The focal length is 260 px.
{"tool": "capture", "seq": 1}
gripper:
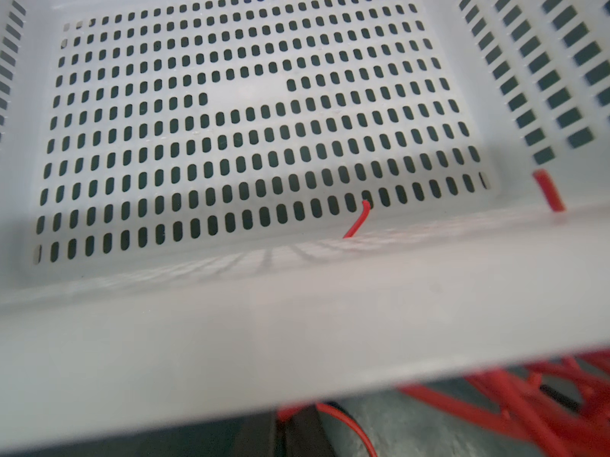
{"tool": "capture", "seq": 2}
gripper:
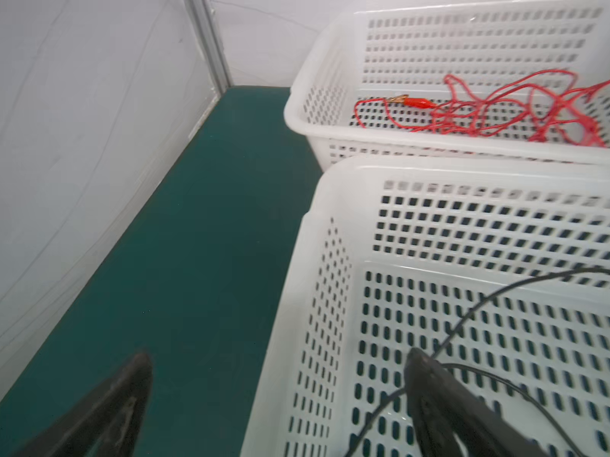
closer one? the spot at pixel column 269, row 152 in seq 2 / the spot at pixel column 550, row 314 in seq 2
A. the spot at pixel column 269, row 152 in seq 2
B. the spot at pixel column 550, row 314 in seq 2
B
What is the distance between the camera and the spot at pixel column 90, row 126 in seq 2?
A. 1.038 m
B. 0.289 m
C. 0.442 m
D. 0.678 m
B
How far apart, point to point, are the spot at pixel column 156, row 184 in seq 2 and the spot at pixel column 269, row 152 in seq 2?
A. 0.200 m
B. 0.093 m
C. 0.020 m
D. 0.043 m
A
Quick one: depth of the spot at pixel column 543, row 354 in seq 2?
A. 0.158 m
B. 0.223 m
B
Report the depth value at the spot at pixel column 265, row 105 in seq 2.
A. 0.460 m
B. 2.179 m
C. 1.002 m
A
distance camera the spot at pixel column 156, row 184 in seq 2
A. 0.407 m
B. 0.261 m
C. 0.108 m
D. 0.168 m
A
